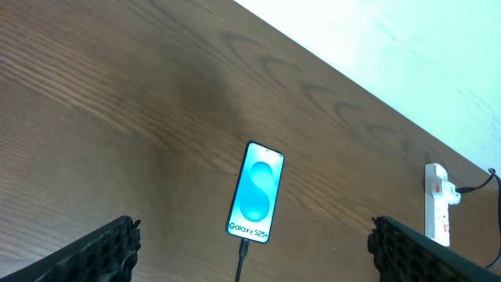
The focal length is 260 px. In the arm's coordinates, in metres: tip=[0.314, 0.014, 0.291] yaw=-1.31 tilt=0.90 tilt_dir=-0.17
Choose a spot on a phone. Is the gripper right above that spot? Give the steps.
Phone: at (257, 192)
Where the gripper would land: (149, 228)
Error right in the picture ≈ 0.160 m
Error up in the picture ≈ 0.060 m
Picture right, in the arm's axes = (cos(yaw), sin(yaw)) = (cos(-1.31), sin(-1.31)) = (0.258, -0.966)
Picture up, in the arm's axes = (-sin(yaw), cos(yaw)) = (0.966, 0.258)
Move = error right × picture right + error up × picture up = 0.160 × (0.258, -0.966) + 0.060 × (0.966, 0.258) = (0.099, -0.139) m
New position = tip + move = (0.314, 0.014) + (0.099, -0.139) = (0.413, -0.125) m
Distance to move = √(0.099² + (-0.139)²) = 0.171 m
Lined up (within 0.02 m)? 0.171 ≥ 0.02, so no
